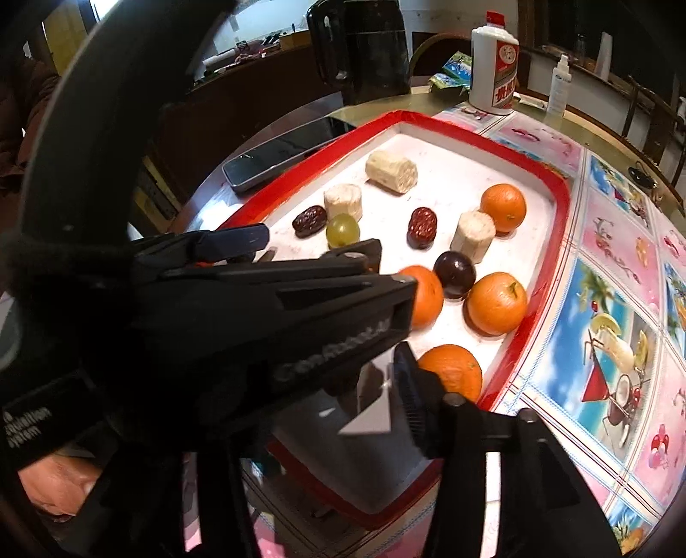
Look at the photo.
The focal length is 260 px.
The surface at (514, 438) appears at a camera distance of 6.0 centimetres.
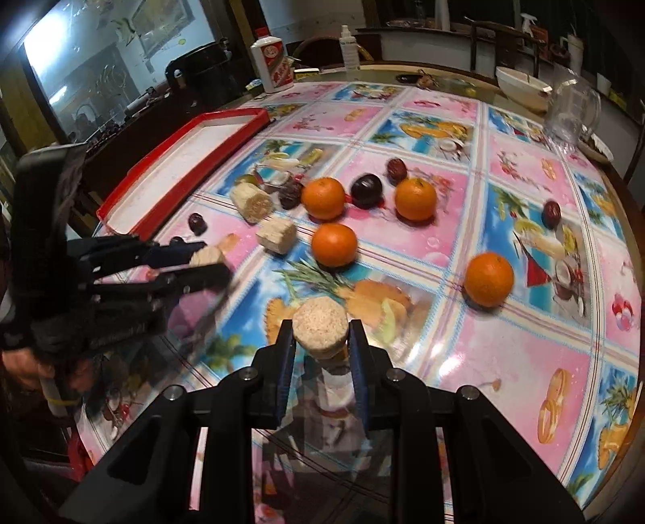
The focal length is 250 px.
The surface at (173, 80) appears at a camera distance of 45.0 centimetres.
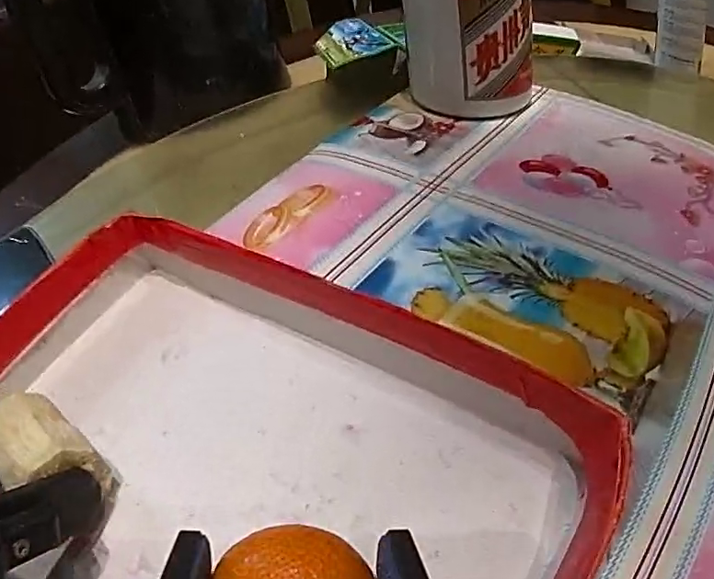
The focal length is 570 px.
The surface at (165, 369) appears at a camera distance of 19.1 centimetres.
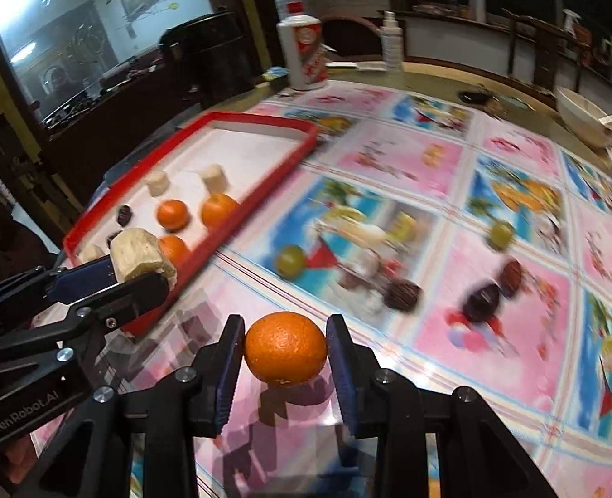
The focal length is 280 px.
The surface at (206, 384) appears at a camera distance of 7.2 centimetres.
